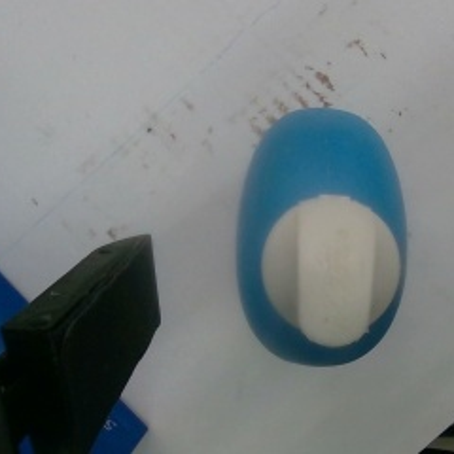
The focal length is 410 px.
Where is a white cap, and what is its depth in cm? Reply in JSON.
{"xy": [330, 254], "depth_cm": 8.9}
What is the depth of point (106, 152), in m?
0.28
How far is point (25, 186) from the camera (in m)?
0.28
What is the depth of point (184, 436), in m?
0.29
